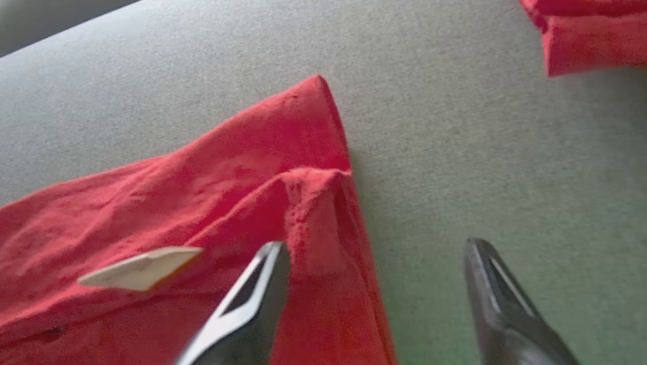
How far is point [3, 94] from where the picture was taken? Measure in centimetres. 35.7 cm
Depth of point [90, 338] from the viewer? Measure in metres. 0.181 m
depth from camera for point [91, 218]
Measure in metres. 0.209 m
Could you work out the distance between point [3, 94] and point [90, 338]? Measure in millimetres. 267 mm
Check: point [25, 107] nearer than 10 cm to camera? No
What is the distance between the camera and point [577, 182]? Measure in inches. 6.5 in
